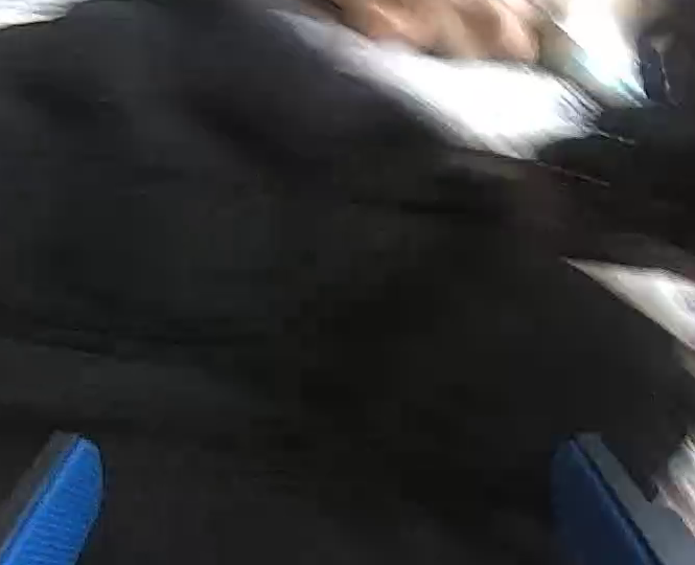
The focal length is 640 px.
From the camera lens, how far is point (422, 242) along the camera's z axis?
0.719ft

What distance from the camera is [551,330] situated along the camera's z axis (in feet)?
0.672

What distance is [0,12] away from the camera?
510 mm

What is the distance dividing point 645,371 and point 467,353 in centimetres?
6.1

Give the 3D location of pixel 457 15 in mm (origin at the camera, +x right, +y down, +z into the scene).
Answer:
(134, -324, 727)

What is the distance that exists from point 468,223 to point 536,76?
653 mm

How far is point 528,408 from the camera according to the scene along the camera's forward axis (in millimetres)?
200

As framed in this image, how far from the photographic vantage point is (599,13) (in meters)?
0.862

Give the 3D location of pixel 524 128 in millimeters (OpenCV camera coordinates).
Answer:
(179, -156, 621)

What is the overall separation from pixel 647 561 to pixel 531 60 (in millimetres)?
815

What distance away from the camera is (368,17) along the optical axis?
73.4 centimetres

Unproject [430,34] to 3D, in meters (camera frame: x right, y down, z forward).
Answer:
(0.101, -0.302, 0.739)

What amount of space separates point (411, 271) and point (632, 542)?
0.469 ft

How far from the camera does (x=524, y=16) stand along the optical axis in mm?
764

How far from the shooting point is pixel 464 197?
0.218 m

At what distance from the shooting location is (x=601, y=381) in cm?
19.7
